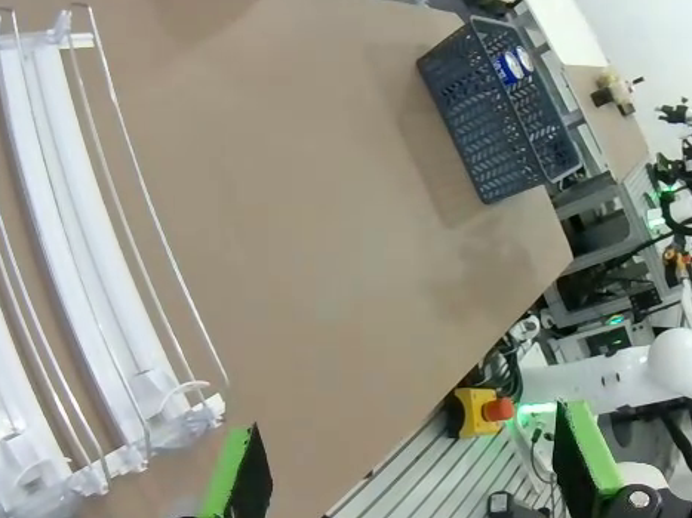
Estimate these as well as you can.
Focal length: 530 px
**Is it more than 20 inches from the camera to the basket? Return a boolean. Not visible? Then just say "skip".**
True.

